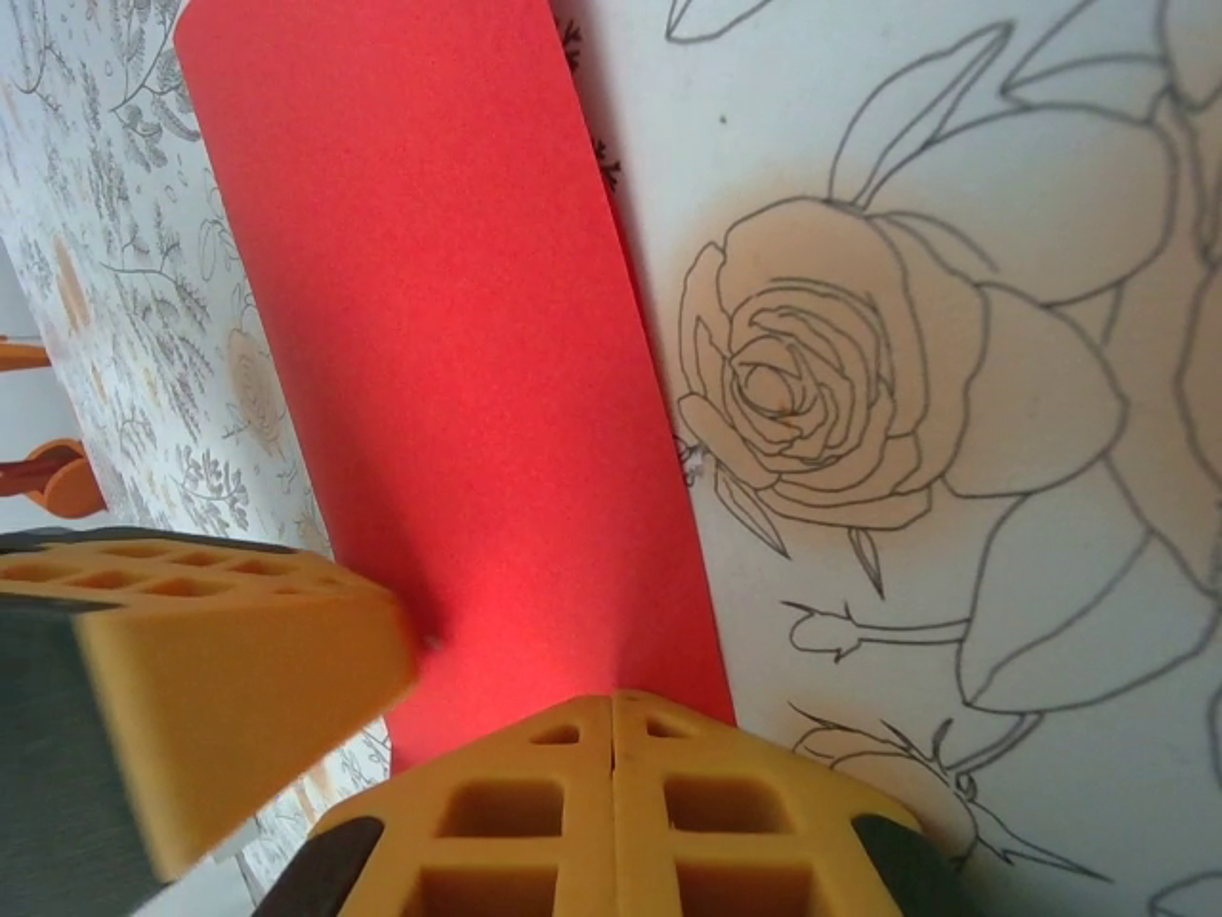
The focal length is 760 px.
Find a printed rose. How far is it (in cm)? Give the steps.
Location: (833, 344)
Edges: (783, 514), (860, 214)
Apparent span = sqrt((860 - 783)**2 + (514 - 214)**2) = 310 px
Real span ~ 2.5 cm
Distance from the camera = focal length * real span / apparent span = 760 * 2.5 / 310 = 6.1 cm
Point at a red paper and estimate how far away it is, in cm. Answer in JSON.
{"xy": [413, 195], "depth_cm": 8.9}
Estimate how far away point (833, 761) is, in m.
0.069
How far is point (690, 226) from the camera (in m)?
0.062
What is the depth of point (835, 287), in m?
0.054
